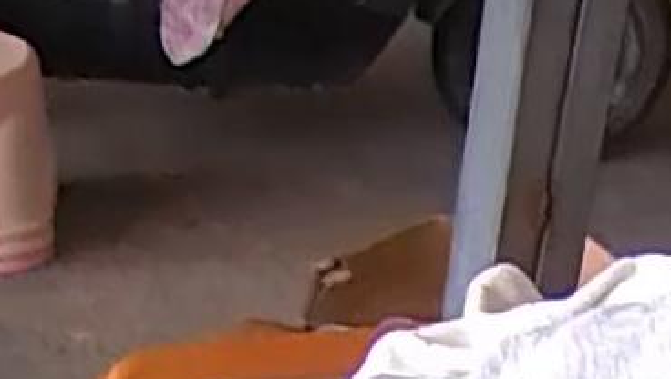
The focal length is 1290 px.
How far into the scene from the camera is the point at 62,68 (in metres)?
1.953

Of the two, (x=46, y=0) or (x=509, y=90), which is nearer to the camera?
(x=509, y=90)

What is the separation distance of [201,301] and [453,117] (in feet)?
2.143

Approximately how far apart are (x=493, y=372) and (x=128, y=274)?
114.0 centimetres

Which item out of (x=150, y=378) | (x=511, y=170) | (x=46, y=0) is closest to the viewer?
(x=150, y=378)

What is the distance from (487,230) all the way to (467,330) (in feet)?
0.877

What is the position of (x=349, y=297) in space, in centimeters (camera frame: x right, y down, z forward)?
(1.4, 10.6, 126.1)

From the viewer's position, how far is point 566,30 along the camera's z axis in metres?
0.898

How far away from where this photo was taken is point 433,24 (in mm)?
2082

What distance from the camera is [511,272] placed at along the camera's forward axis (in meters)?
0.809

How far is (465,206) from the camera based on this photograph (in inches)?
40.42

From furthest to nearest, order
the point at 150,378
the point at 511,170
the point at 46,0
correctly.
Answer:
the point at 46,0, the point at 511,170, the point at 150,378

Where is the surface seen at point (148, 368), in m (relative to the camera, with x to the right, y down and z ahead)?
(-0.122, 0.118, 0.861)

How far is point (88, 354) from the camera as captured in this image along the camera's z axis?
5.129 ft

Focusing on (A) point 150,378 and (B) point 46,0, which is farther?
(B) point 46,0

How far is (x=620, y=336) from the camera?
0.609 meters

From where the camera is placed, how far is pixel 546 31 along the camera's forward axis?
897mm

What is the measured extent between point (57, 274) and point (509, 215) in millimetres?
851

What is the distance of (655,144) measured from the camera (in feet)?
6.975

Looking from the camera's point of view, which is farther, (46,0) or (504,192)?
(46,0)

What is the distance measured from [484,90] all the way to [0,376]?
817mm

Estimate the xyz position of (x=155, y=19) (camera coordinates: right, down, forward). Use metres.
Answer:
(-0.242, -0.231, 1.782)

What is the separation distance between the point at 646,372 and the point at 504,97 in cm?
39.8
